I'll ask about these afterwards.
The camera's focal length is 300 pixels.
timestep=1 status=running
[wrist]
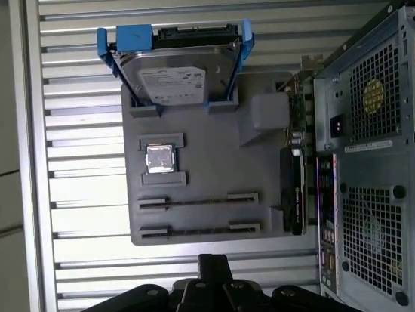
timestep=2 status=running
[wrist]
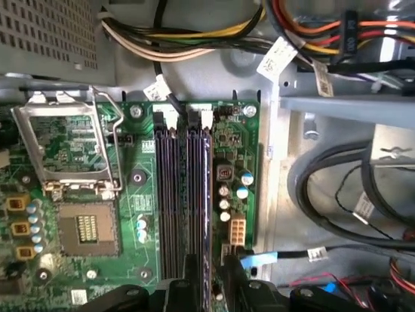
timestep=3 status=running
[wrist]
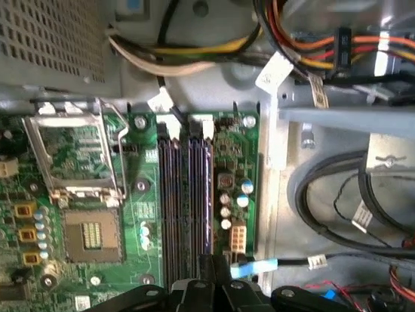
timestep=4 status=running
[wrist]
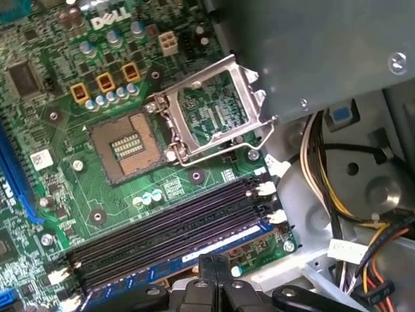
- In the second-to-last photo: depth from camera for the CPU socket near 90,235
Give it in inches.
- Around 8.5 inches.
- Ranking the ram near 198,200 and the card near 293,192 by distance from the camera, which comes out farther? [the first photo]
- Looks like the ram.
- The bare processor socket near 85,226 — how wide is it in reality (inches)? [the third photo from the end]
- Somewhere near 1.6 inches.
